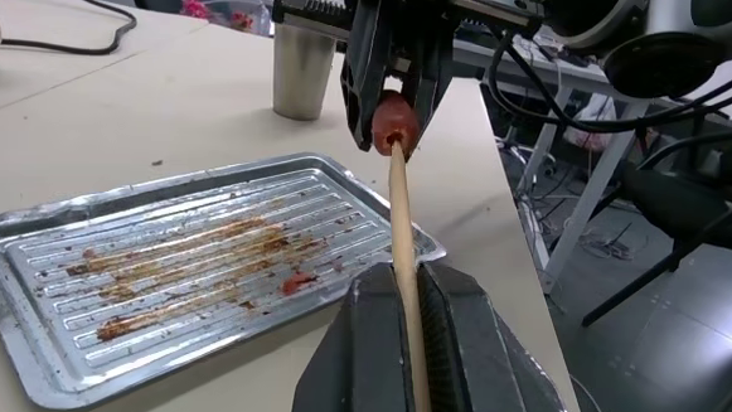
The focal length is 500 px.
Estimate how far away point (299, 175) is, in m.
0.38
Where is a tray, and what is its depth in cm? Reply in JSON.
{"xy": [112, 287], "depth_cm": 24.1}
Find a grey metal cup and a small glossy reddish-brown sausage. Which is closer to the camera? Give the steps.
Grey metal cup: at (303, 52), depth ≈ 44.1 cm
Small glossy reddish-brown sausage: at (394, 124), depth ≈ 16.5 cm
Comparison: 16.5 < 44.1
Answer: small glossy reddish-brown sausage
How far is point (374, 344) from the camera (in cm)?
6.8
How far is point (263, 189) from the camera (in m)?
0.35
